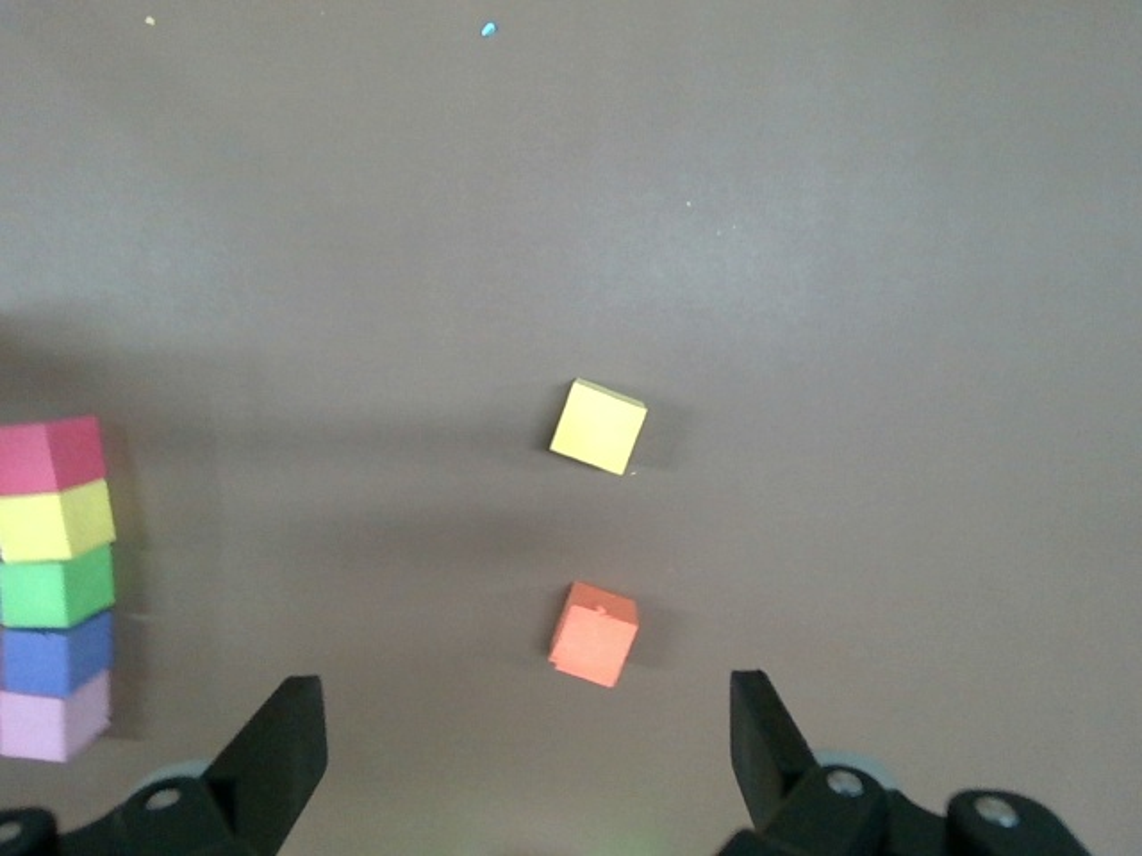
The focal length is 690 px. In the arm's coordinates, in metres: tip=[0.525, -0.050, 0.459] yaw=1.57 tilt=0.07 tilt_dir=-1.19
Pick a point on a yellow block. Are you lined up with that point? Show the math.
Yellow block: at (600, 423)
Going straight down, the gripper lands at: (587, 434)
Gap right in the image ≈ 0.010 m
Gap up in the image ≈ 0.009 m
Image right, in the arm's axes = (cos(yaw), sin(yaw)) = (cos(1.57), sin(1.57)) = (0.001, 1.000)
Image up, in the arm's axes = (-sin(yaw), cos(yaw)) = (-1.000, 0.001)
Move = gap right × image right + gap up × image up = 0.010 × (0.001, 1.000) + 0.009 × (-1.000, 0.001) = (-0.009, 0.010) m
Goal = tip + move = (0.525, -0.050) + (-0.009, 0.010) = (0.516, -0.040) m
Length of the move = √((-0.009)² + 0.010²) = 0.013 m
Lined up (within 0.02 m)? 0.013 < 0.02, so yes
